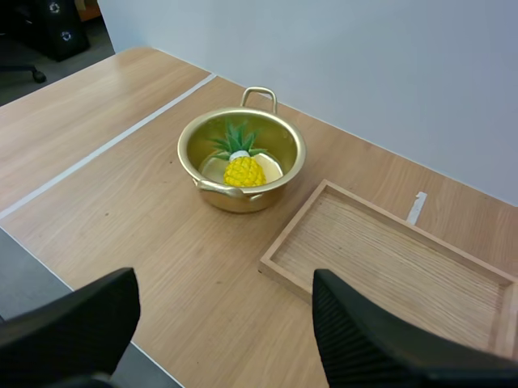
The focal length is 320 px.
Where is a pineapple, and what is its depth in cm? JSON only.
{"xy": [244, 171], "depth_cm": 39.7}
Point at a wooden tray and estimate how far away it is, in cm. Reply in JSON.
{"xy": [432, 284], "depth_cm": 36.6}
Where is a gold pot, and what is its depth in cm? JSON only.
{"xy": [278, 137], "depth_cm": 45.9}
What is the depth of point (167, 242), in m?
0.39
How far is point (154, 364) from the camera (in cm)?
31.2
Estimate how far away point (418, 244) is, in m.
0.40
